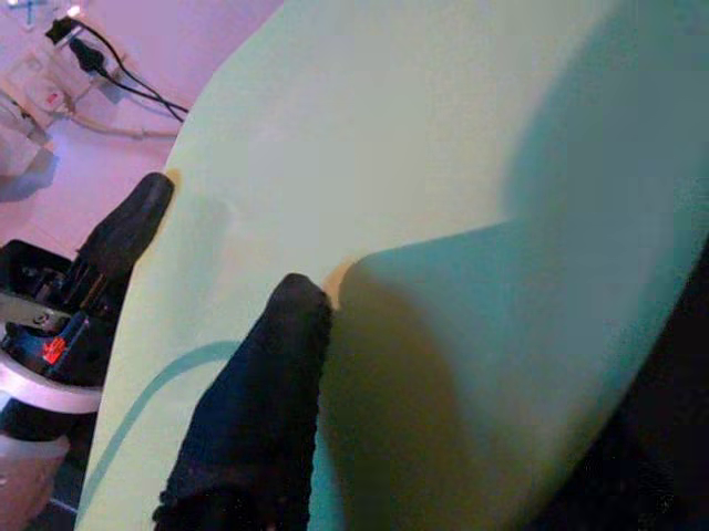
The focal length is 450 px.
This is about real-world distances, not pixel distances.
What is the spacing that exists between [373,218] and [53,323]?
0.176 metres

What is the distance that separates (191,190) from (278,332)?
0.156m

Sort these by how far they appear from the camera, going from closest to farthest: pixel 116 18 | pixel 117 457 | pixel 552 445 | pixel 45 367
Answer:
1. pixel 552 445
2. pixel 117 457
3. pixel 45 367
4. pixel 116 18

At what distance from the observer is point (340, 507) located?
75 mm

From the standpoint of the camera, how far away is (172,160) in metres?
0.233

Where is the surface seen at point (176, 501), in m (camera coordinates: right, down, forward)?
(-0.023, 0.032, 0.058)

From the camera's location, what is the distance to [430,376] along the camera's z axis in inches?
3.11

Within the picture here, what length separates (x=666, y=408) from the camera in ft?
0.201

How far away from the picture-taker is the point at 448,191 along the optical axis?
0.098 meters

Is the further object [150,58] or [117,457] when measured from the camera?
[150,58]

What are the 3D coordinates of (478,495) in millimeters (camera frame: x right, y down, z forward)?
(19, 36, 65)

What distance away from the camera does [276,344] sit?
0.072m

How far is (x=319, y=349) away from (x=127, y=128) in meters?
0.724

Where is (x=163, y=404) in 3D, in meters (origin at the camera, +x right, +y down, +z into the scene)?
(-0.062, 0.049, 0.145)

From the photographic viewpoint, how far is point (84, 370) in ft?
0.692

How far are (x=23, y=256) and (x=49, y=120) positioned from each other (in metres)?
0.519

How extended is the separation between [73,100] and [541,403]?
773mm

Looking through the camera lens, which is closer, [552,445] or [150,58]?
[552,445]

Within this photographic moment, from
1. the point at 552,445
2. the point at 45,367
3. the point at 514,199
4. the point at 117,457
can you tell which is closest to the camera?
the point at 552,445

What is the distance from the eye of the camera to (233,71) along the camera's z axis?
0.212 meters

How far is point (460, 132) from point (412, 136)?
0.015 m

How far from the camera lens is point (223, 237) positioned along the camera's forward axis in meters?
0.165

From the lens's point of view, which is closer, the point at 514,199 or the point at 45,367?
the point at 514,199
